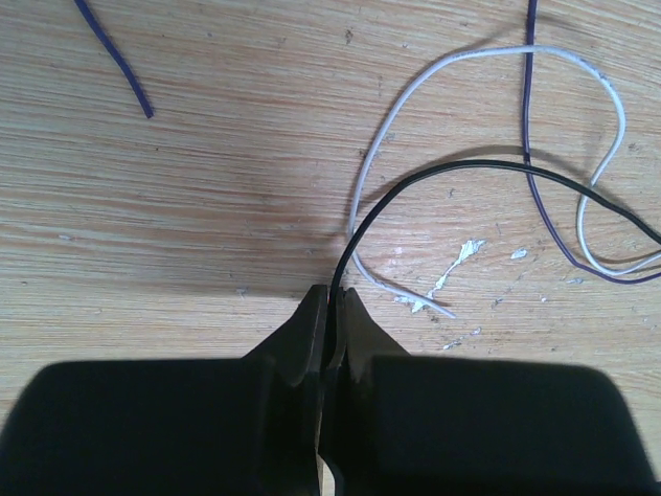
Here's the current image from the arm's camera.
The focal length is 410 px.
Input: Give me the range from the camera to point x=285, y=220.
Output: around 13.5 centimeters
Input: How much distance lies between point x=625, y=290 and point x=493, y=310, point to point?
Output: around 7.1 centimeters
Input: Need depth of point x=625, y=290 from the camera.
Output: around 19.3 centimeters
